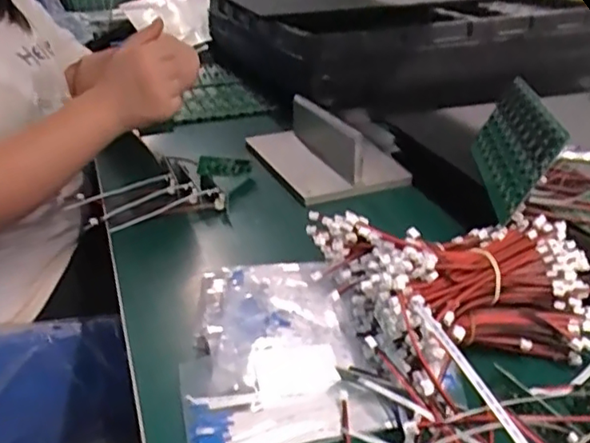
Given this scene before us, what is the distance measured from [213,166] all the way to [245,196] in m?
0.047

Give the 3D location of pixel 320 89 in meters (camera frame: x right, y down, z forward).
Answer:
(0.035, -0.179, 0.819)

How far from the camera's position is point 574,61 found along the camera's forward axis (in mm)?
937

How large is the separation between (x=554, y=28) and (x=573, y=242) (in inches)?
23.36

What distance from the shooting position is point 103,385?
69.1 cm

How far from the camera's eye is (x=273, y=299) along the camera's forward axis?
43.3 centimetres

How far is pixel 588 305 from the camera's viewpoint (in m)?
0.408

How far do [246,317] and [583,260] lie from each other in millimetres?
241

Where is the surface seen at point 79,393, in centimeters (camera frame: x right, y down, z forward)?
(-24.9, 19.9, 69.5)

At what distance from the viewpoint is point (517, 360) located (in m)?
0.416

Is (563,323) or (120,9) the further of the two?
(120,9)

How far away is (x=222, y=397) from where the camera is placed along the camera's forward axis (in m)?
0.380

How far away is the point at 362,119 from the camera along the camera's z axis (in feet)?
2.753

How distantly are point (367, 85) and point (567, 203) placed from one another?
0.397m

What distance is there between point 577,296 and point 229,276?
24.3 centimetres

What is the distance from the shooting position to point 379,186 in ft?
2.139

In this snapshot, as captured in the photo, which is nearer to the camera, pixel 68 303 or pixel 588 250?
pixel 588 250

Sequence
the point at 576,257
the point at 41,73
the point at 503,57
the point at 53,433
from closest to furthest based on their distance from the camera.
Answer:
the point at 576,257 → the point at 53,433 → the point at 41,73 → the point at 503,57

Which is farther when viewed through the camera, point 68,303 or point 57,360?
point 68,303

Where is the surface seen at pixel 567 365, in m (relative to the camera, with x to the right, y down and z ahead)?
(0.187, 0.099, 0.414)

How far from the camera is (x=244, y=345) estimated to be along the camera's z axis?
405 millimetres

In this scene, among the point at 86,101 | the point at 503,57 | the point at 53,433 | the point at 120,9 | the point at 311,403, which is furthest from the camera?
the point at 120,9

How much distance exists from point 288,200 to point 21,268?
34.0cm
